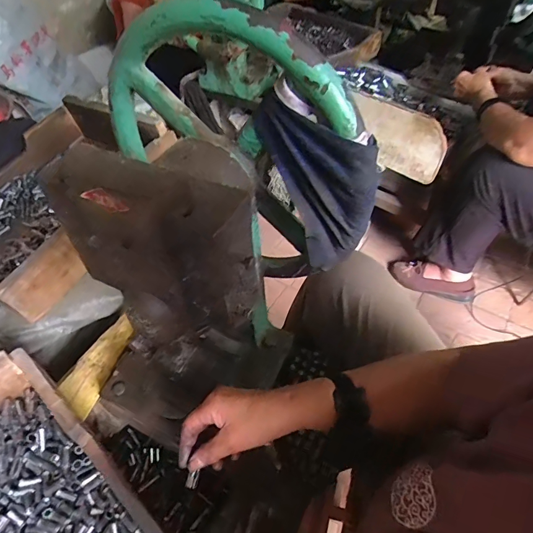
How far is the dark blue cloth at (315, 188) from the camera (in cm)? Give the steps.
Edges: (270, 88), (339, 261)
True size ≈ 20.6 cm
Size in the image = √((339 - 270)² + (261 - 88)²) = 186 px
Focal length ≈ 390 px
Depth = focal length × true size / size in the image = 390 × 20.6 / 186 = 43.2 cm
